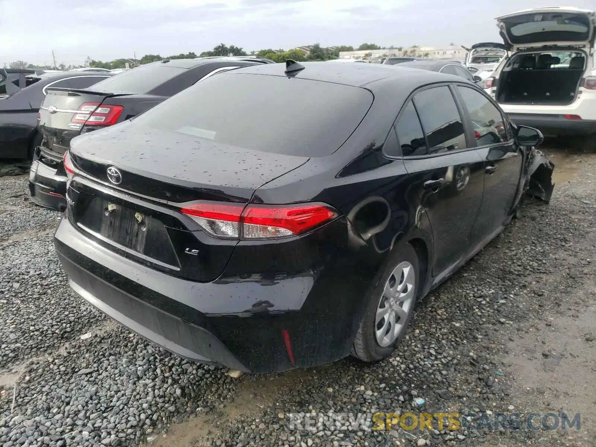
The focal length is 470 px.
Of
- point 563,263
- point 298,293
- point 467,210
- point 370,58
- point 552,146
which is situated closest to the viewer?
point 298,293

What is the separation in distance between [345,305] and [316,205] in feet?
1.60

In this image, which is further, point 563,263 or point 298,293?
point 563,263

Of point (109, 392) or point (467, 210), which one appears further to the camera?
point (467, 210)

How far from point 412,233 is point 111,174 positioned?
150 centimetres

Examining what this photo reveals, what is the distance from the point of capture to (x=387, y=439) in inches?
83.7

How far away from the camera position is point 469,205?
3.09m

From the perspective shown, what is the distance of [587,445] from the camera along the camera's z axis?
2.11m

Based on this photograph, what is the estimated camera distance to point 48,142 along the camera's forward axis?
419 cm

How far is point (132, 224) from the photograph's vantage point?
2.10m

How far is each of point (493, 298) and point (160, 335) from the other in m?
2.41

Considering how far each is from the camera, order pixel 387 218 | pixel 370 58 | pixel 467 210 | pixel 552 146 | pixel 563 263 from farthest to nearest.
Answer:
pixel 370 58, pixel 552 146, pixel 563 263, pixel 467 210, pixel 387 218

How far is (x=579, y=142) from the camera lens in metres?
8.08

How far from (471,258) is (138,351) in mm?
2645

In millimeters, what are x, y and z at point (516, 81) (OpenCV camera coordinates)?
(3978, -2592, 8492)

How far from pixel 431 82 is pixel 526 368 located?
1780 mm

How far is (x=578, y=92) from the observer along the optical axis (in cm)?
713

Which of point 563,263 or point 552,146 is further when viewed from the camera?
point 552,146

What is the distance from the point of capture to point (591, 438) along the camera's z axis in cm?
215

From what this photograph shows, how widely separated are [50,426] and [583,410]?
2.57m

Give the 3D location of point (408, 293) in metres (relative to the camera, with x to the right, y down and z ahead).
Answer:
(0.63, 0.40, 2.64)

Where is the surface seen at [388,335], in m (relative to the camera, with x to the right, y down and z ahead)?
(0.50, 0.62, 2.57)

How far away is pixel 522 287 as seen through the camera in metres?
3.55
